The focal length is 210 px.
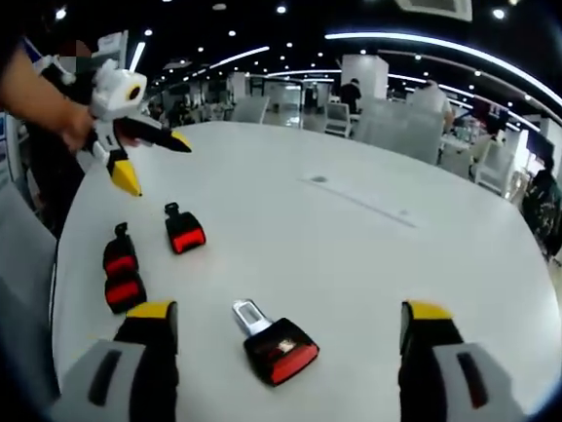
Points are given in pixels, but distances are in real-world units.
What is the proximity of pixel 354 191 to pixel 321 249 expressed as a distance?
215 millimetres

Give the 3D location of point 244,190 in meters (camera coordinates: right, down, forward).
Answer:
(-0.075, -0.043, 0.424)

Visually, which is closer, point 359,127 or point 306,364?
point 306,364

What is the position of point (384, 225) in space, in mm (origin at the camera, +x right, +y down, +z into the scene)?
(178, 25, 322)

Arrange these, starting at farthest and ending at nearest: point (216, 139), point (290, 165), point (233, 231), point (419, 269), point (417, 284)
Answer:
point (216, 139), point (290, 165), point (233, 231), point (419, 269), point (417, 284)

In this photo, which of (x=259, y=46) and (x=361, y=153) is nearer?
(x=361, y=153)

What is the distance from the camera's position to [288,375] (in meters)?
0.118

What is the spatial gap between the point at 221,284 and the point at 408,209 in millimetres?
384

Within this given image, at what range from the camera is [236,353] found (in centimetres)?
14.8

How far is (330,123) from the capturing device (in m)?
3.114

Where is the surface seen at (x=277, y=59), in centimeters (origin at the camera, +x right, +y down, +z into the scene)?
(-12.4, -488.8, 533.5)

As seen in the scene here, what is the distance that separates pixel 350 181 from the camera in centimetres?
48.2

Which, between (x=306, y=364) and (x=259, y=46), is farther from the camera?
(x=259, y=46)

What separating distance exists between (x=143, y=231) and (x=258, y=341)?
276 mm

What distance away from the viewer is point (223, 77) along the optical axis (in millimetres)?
5606

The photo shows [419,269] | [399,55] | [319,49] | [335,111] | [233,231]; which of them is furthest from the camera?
[319,49]

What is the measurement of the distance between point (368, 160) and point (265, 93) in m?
6.256

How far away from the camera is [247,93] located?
578.8 cm

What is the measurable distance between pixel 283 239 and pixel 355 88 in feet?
15.951

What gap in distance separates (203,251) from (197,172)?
336mm

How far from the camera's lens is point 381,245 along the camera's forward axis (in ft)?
0.919

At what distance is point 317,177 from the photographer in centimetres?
49.2

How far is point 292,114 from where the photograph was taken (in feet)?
18.982
